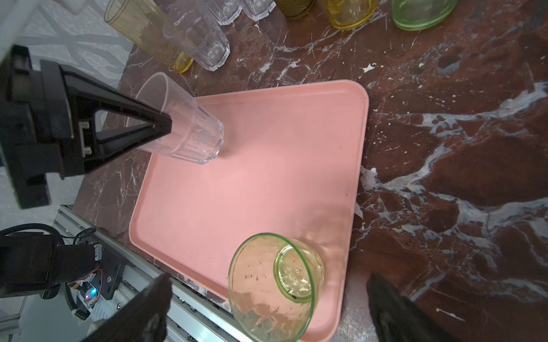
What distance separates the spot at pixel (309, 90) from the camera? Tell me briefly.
Roughly 265 millimetres from the viewpoint.
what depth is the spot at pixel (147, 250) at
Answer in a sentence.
That's 329 millimetres.
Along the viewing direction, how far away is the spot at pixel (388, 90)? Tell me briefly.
Estimated at 227 millimetres.
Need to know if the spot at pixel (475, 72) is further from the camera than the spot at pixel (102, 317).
No.
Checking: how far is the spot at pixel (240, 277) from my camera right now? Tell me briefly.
172 millimetres.
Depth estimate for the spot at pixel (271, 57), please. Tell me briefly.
Approximately 325 millimetres.
